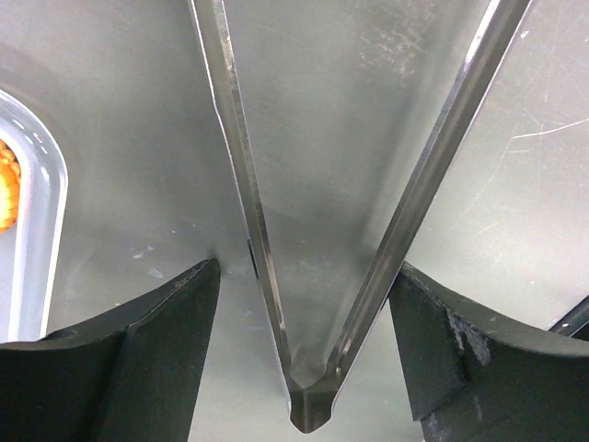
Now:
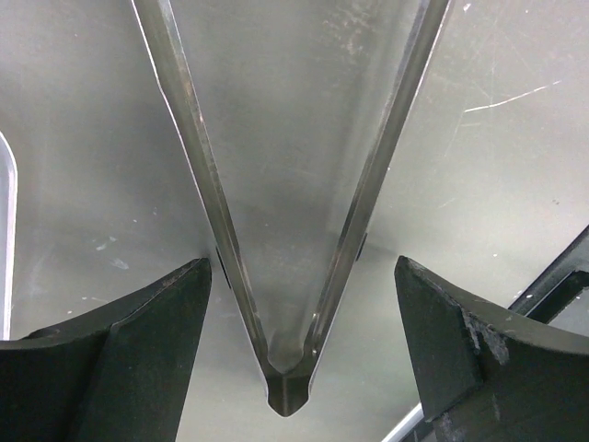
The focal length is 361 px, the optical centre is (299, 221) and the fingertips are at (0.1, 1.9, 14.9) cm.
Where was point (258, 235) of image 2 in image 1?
[294, 251]
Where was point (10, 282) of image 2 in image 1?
[51, 285]
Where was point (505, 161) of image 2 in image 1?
[551, 189]
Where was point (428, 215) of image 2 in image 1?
[467, 238]
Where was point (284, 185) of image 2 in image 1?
[324, 203]
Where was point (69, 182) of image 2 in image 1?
[114, 191]
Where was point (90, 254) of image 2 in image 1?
[127, 262]
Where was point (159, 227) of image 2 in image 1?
[196, 238]
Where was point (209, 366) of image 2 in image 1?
[233, 377]
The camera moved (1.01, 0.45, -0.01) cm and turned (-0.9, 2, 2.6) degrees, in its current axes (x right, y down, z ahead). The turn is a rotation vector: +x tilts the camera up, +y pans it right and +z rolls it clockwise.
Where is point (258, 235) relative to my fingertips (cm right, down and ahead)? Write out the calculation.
Same point in image 1: (294, 251)
Lens distortion: small
With the camera's turn undone = (294, 251) rotated by (0.9, -2, -2.6) degrees = (283, 246)
Shift in x = 283 - 258 = 25 px
Pixels from centre = 283 - 299 = -16 px
Depth = (focal length · move right - pixels from centre · move ahead) / shift = (361 · 1.01 - (-16) · (-0.01)) / 25 = (364.61 - 0.16) / 25 = 364.45 / 25 = 14.6 cm
Right of the camera = (x - centre x) · depth / focal length = (258 - 299) · 14.6 / 361 = -1.7 cm
Down from the camera = (y - centre y) · depth / focal length = (235 - 221) · 14.6 / 361 = 0.6 cm
From the fingertips = (right, down, depth) - fingertips = (-1.7, 0.6, 14.6) - (0.1, 1.9, 14.9) = (-1.8, -1.3, -0.3) cm
If I closed now, would that point be between the fingertips? maybe
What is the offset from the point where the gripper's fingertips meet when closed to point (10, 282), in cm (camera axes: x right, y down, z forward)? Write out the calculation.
Same point in image 1: (51, 285)
Lens distortion: small
With the camera's turn undone = (51, 285) rotated by (0.9, -2, -2.6) degrees = (36, 292)
Shift in x = 36 - 10 = 26 px
Pixels from centre = 36 - 299 = -263 px
Depth = (focal length · move right - pixels from centre · move ahead) / shift = (361 · 1.01 - (-263) · (-0.01)) / 26 = (364.61 - 2.63) / 26 = 361.98 / 26 = 13.9 cm
Right of the camera ≈ -11.3 cm
Down from the camera ≈ 2.4 cm
From the fingertips = (right, down, depth) - fingertips = (-11.3, 2.4, 13.9) - (0.1, 1.9, 14.9) = (-11.4, 0.5, -1.0) cm
If I closed now, would that point be between the fingertips? no
